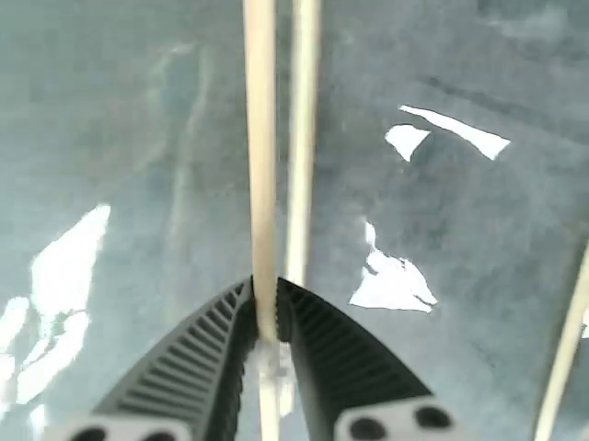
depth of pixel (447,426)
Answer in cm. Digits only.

7.2

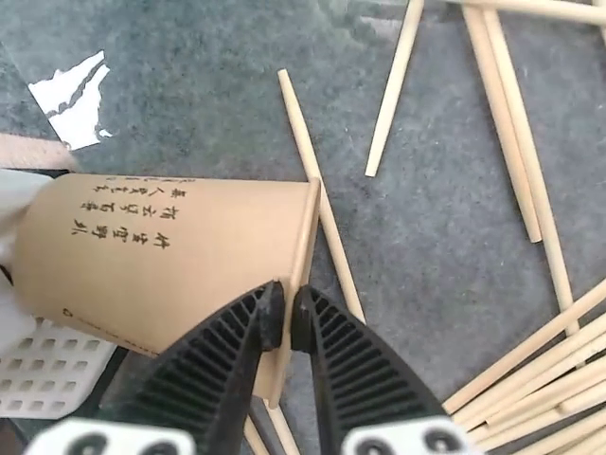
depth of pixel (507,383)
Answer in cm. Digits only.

18.6

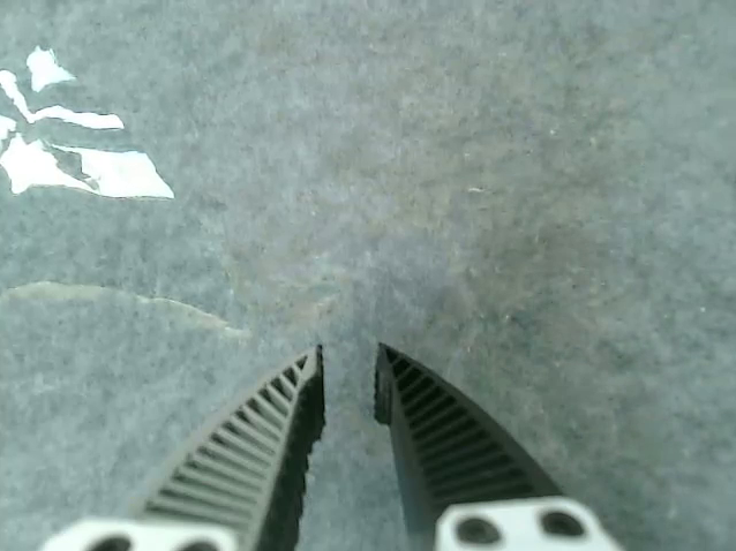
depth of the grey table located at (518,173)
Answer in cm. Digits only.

17.1

